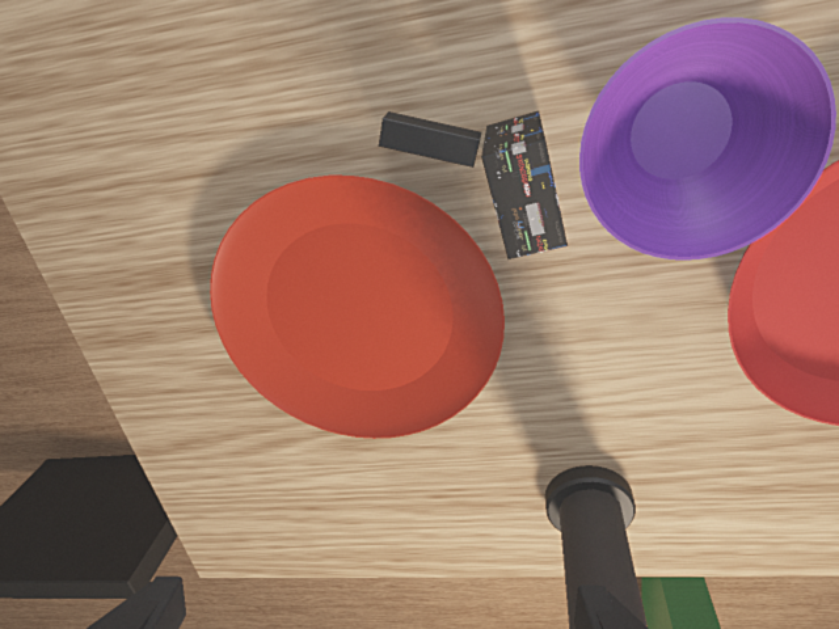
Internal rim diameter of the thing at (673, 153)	149 mm
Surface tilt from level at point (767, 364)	41°
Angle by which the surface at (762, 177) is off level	52°
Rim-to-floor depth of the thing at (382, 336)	17 mm
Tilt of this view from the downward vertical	30°
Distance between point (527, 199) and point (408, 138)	115 mm
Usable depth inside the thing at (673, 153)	55 mm
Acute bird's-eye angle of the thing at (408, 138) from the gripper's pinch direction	10°
